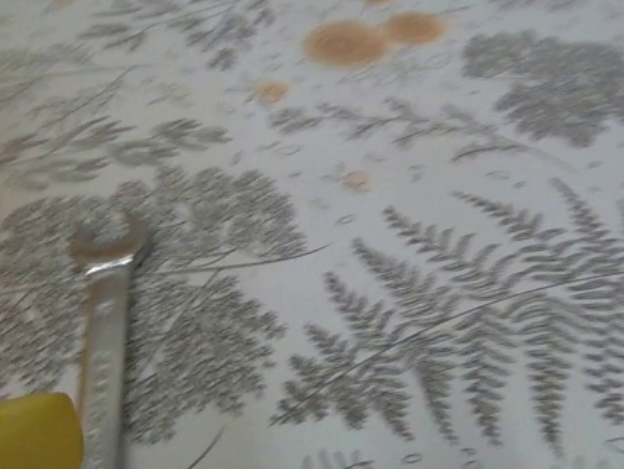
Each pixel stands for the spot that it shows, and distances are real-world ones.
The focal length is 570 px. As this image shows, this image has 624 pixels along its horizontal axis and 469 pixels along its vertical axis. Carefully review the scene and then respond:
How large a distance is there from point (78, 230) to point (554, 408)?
17.2 centimetres

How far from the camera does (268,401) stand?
17.4 cm

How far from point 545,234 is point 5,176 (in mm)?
210

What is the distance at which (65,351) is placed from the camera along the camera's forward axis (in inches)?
7.25

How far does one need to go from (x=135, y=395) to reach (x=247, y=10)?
0.697 feet

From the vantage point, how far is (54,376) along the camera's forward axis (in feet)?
0.59

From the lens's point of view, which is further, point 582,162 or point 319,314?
point 582,162

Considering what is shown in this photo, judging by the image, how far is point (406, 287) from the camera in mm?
197

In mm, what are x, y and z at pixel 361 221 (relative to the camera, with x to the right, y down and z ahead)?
(19, -5, 215)

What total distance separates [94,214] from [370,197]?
4.08 inches

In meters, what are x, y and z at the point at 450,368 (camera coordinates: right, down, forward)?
(0.044, 0.042, 0.179)

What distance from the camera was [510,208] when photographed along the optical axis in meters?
0.22

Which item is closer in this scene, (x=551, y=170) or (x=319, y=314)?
(x=319, y=314)

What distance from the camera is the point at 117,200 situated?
8.72 inches

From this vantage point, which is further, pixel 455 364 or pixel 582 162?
pixel 582 162

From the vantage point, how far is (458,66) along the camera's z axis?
27.5 cm

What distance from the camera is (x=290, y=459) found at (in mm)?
163

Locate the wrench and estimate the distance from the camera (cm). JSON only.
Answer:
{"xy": [104, 361], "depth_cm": 17.7}
